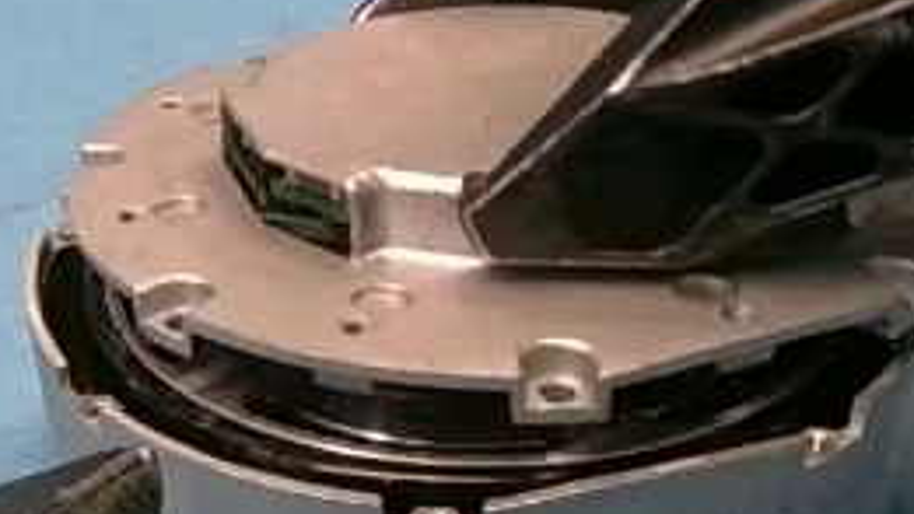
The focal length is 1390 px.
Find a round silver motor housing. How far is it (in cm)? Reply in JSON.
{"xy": [471, 491], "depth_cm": 10.9}
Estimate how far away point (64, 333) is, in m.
0.133
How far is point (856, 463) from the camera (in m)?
0.119
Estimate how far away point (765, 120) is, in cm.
10.7
